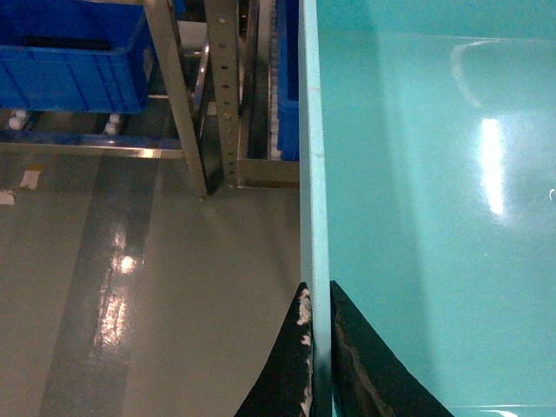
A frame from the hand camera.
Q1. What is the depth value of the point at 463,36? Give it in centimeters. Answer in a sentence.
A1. The camera is separated from the point at 463,36 by 22.2 centimetres.

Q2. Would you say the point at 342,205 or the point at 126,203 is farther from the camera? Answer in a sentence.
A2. Of the point at 342,205 and the point at 126,203, the more remote from the camera is the point at 126,203.

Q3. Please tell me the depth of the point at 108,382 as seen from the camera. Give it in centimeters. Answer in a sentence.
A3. Seen from the camera, the point at 108,382 lies at a depth of 84.5 centimetres.

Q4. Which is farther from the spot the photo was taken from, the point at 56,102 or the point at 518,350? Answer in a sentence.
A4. Seen from the camera, of the point at 56,102 and the point at 518,350 the further one is the point at 56,102.

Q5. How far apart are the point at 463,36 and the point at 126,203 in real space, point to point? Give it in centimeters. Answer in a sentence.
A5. Measured point to point, the point at 463,36 and the point at 126,203 are 101.9 centimetres apart.

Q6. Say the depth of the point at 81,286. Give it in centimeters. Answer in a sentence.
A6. The distance between the lens and the point at 81,286 is 92.6 centimetres.

